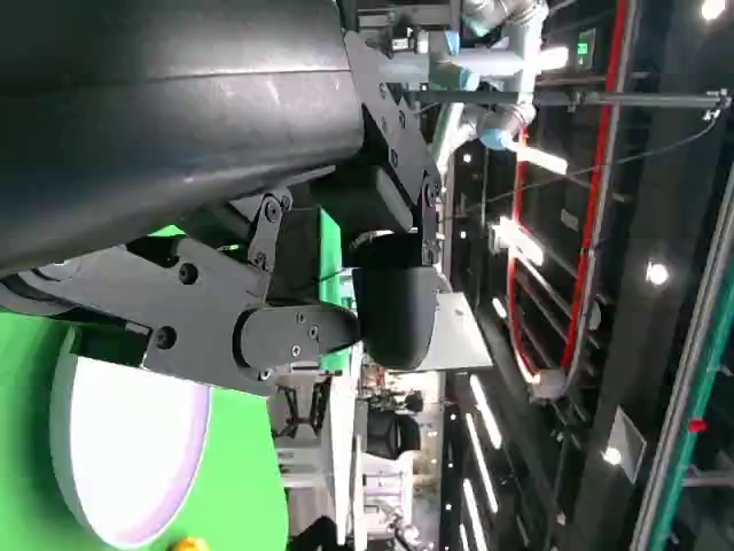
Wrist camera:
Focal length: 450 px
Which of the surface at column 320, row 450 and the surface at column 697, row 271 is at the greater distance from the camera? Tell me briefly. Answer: The surface at column 697, row 271 is the more distant one.
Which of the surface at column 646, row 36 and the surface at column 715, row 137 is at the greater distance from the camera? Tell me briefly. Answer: The surface at column 646, row 36 is the more distant one.
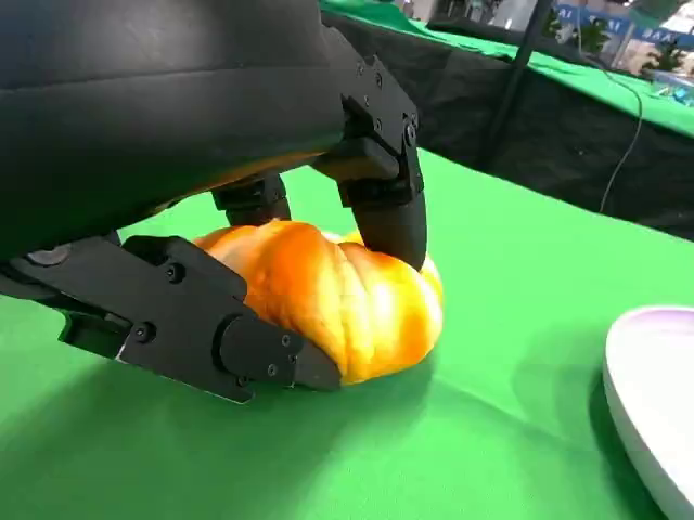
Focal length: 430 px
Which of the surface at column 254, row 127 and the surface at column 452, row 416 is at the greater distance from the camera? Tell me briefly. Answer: The surface at column 452, row 416 is the more distant one.
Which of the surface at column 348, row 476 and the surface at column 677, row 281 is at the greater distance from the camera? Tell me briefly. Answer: The surface at column 677, row 281 is the more distant one.
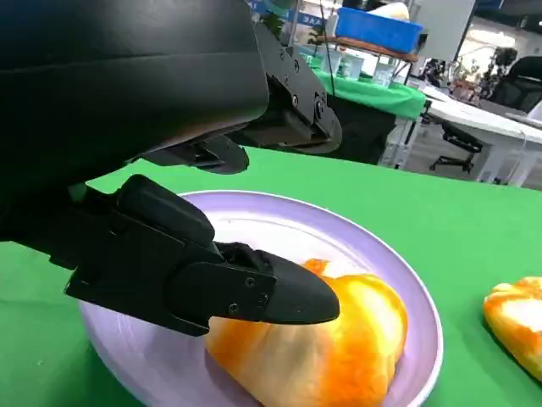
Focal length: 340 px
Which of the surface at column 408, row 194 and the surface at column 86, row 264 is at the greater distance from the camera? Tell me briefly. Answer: The surface at column 408, row 194 is the more distant one.
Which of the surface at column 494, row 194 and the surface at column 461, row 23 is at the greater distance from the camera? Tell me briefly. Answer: The surface at column 461, row 23 is the more distant one.
